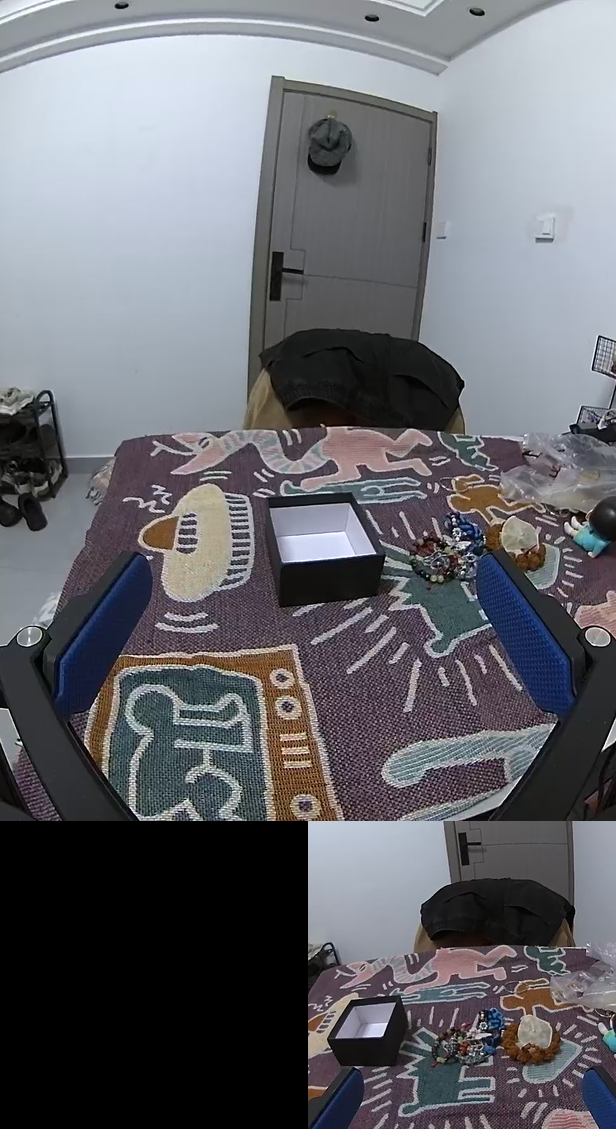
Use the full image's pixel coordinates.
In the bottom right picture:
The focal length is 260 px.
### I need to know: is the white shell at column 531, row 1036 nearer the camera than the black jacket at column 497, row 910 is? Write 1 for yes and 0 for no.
1

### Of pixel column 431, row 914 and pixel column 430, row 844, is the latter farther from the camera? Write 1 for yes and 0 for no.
1

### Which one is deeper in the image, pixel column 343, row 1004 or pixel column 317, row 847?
Of pixel column 317, row 847 and pixel column 343, row 1004, the one farther from the camera is pixel column 317, row 847.

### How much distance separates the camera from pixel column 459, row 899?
The range from the camera to pixel column 459, row 899 is 84.9 cm.

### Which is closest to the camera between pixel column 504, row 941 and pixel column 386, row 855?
Between pixel column 504, row 941 and pixel column 386, row 855, the lens is nearest to pixel column 504, row 941.

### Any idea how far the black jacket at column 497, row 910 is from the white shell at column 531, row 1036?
The straight-line distance between the black jacket at column 497, row 910 and the white shell at column 531, row 1036 is 54.9 cm.

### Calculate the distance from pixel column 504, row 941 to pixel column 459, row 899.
The 3D distance between pixel column 504, row 941 and pixel column 459, row 899 comes to 20.4 cm.

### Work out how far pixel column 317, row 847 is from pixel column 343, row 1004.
From pixel column 317, row 847 to pixel column 343, row 1004 it is 170.8 cm.

